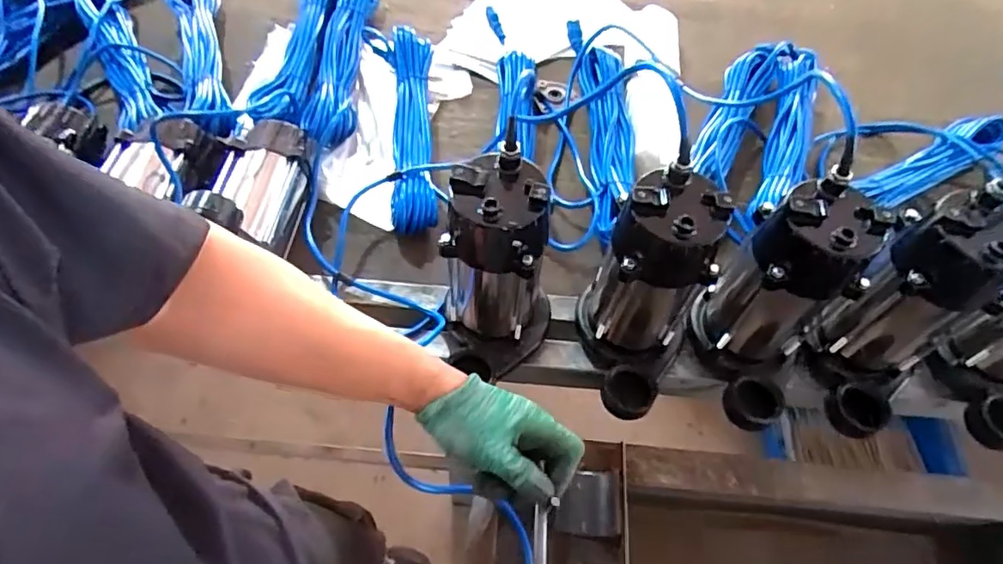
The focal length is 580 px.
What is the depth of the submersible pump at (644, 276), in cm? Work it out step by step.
Endpoints: (711, 180), (606, 408)
Actual span ≈ 24.7 cm
Span in the image = √((711 − 606)² + (408 − 180)²) = 251 px
Distance = focal length × actual span / span in the image = 580 × 24.7 / 251 = 57.1 cm
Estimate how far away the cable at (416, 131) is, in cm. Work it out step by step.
Endpoints: (412, 30), (415, 234)
Actual span ≈ 28.5 cm
Span in the image = √((415 − 412)² + (234 − 30)²) = 204 px
Distance = focal length × actual span / span in the image = 580 × 28.5 / 204 = 81.0 cm
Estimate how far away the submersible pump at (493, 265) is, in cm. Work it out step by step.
Endpoints: (511, 117), (511, 371)
Actual span ≈ 25.0 cm
Span in the image = 371 − 117 = 254 px
Distance = focal length × actual span / span in the image = 580 × 25.0 / 254 = 57.1 cm
